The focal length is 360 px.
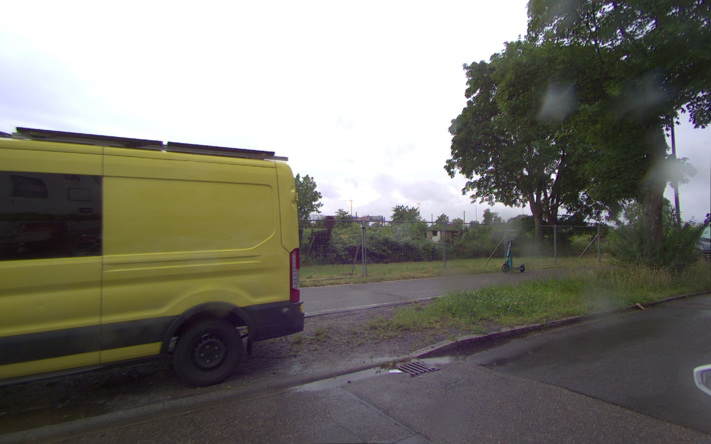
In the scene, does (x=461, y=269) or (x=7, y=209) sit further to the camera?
(x=461, y=269)

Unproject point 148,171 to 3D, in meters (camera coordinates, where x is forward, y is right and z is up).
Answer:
(3.63, -2.09, 0.51)

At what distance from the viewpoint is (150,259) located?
360 centimetres

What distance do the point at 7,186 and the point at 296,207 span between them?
2.58 m

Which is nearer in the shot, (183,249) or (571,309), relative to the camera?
(183,249)

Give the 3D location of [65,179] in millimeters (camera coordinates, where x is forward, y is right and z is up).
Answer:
(3314, -2657, 397)

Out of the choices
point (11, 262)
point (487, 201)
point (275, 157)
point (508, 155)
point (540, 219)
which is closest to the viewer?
point (11, 262)

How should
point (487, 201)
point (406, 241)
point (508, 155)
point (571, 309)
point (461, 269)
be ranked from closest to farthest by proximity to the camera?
1. point (571, 309)
2. point (461, 269)
3. point (406, 241)
4. point (508, 155)
5. point (487, 201)

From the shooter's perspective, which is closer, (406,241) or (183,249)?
(183,249)

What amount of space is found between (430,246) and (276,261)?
19.4 metres

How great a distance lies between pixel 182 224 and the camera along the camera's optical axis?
375cm

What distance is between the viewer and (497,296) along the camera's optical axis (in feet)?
25.6

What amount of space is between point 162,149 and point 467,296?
20.1ft

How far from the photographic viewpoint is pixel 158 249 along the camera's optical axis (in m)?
3.64

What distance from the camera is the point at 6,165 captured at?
10.2ft

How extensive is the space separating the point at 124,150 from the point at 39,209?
0.85 metres

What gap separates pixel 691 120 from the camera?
45.9 ft

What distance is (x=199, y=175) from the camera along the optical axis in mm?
3851

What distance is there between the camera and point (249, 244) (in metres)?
4.11

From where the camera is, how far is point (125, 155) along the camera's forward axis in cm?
354

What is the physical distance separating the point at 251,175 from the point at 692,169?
29.9 m

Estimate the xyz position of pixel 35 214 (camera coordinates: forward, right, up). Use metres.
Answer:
(3.18, -2.81, 0.08)

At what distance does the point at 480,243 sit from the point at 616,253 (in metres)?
13.5
